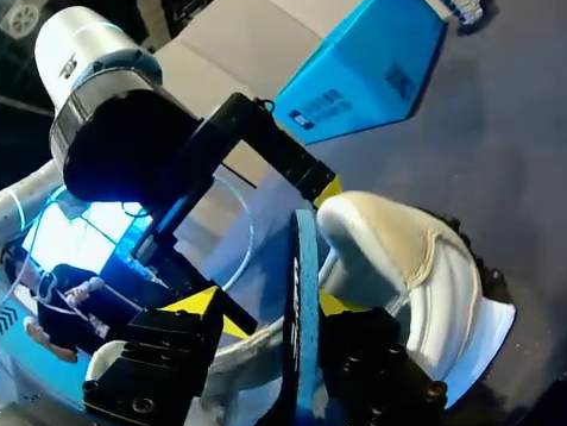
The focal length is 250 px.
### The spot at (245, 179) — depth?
1756 mm.

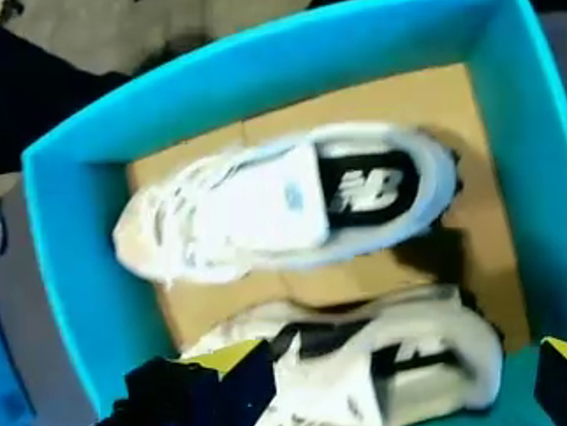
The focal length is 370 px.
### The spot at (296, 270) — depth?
336 mm.

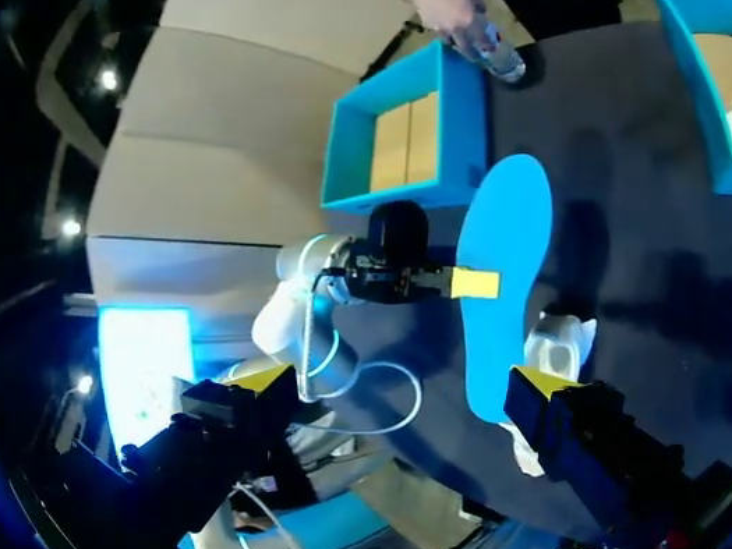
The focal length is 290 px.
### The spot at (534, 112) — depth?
397 mm.

